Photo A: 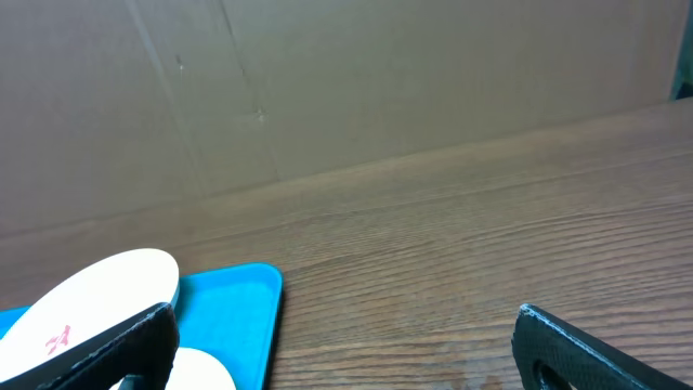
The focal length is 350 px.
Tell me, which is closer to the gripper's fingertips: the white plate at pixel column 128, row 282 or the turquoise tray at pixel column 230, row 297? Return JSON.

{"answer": "turquoise tray"}

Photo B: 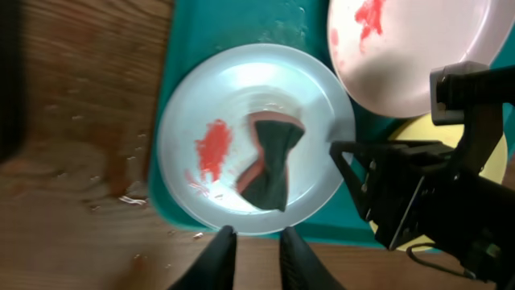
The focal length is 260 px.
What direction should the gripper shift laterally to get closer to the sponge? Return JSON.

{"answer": "right"}

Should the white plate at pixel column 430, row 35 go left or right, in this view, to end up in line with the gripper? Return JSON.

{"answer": "left"}

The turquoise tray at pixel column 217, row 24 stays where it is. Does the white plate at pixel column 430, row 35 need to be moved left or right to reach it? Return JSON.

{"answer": "left"}

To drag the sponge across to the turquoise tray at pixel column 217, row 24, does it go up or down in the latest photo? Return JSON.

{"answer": "up"}

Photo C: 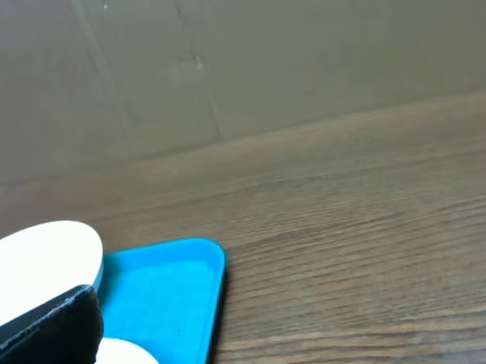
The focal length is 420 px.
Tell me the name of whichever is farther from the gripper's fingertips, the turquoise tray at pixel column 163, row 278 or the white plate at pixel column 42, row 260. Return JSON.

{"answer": "white plate"}

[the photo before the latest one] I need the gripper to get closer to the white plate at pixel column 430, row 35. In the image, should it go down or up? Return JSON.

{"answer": "up"}

